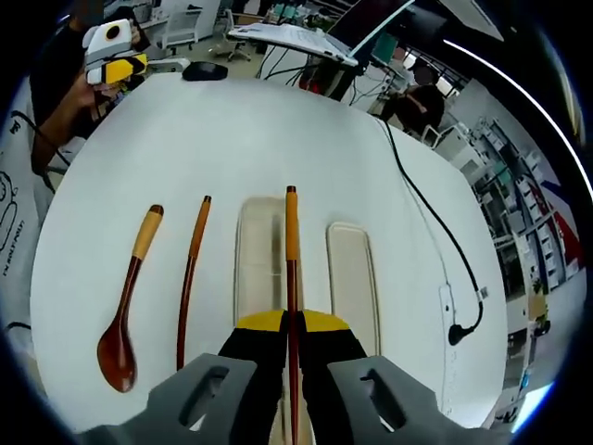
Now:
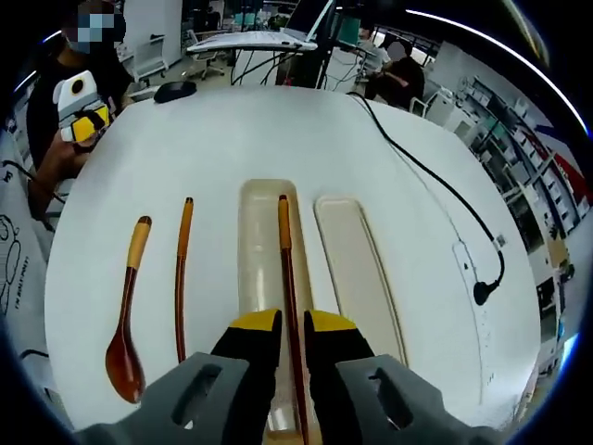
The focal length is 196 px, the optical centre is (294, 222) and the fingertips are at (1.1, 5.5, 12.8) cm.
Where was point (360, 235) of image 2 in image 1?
[363, 265]
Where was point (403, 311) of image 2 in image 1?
[386, 344]
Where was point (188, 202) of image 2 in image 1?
[206, 201]
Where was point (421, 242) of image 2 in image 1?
[413, 280]
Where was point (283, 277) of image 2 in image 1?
[287, 290]
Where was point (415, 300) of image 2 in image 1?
[398, 334]
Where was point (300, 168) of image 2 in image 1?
[315, 182]
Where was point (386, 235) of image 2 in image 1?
[385, 269]
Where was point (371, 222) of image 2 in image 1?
[374, 255]
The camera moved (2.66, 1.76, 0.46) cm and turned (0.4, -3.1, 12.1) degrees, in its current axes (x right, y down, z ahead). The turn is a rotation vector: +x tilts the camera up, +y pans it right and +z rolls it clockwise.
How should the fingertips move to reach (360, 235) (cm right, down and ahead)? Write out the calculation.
In image 1: (363, 265)
Lens distortion: too large to triangulate
Depth: about 19.2 cm
Right of the camera: about 6.8 cm
Down from the camera: about 1.3 cm
From the fingertips = (right, down, depth) - fingertips = (6.8, 1.3, 19.2) - (1.1, 5.5, 12.8) = (5.7, -4.2, 6.4) cm
Would the fingertips close on that exact spot? no
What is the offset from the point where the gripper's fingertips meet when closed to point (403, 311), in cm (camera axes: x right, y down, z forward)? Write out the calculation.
In image 1: (386, 344)
Lens distortion: too large to triangulate
Depth: about 15.5 cm
Right of the camera: about 10.6 cm
Down from the camera: about 8.8 cm
From the fingertips = (right, down, depth) - fingertips = (10.6, 8.8, 15.5) - (1.1, 5.5, 12.8) = (9.5, 3.3, 2.7) cm
Would the fingertips close on that exact spot? no
